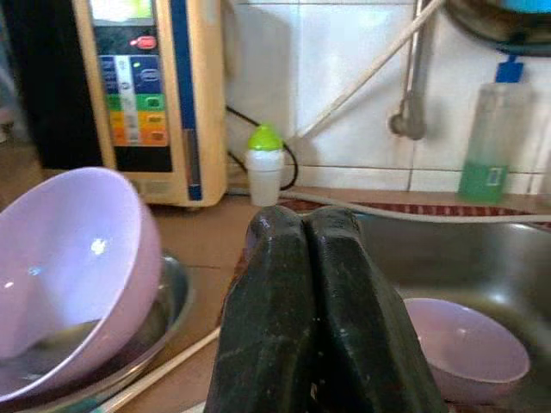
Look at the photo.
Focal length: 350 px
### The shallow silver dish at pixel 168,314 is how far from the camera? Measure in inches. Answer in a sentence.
The shallow silver dish at pixel 168,314 lies at roughly 9.5 in from the camera.

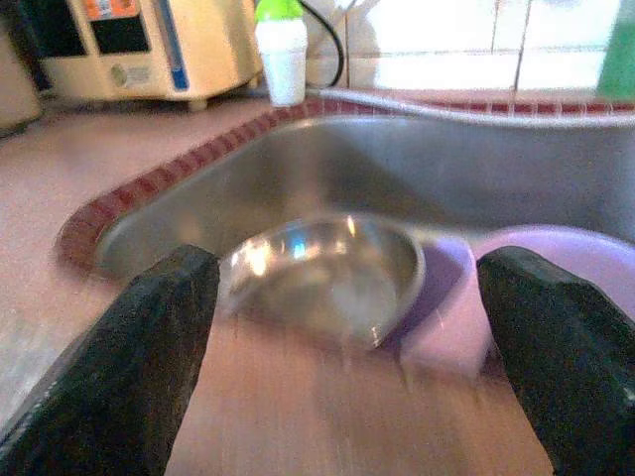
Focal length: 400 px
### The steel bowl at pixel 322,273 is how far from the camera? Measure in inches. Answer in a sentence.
The steel bowl at pixel 322,273 lies at roughly 14.1 in from the camera.

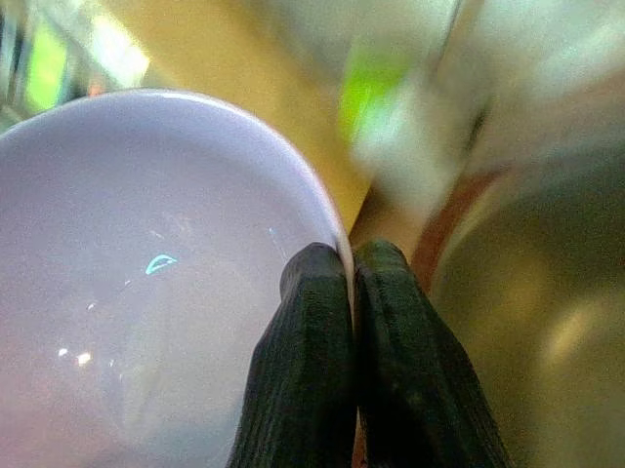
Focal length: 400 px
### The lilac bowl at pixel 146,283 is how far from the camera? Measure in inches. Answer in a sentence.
The lilac bowl at pixel 146,283 lies at roughly 5.4 in from the camera.

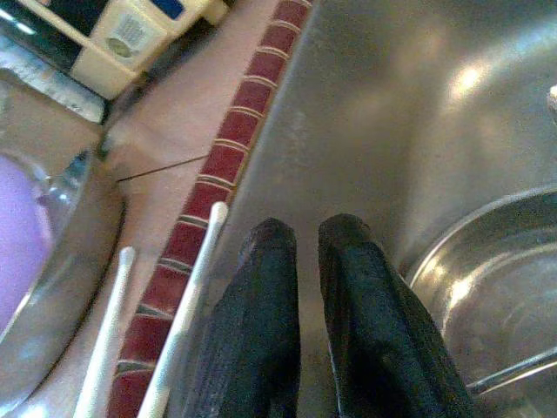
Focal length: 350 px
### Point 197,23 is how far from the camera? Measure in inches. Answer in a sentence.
Point 197,23 lies at roughly 11.3 in from the camera.

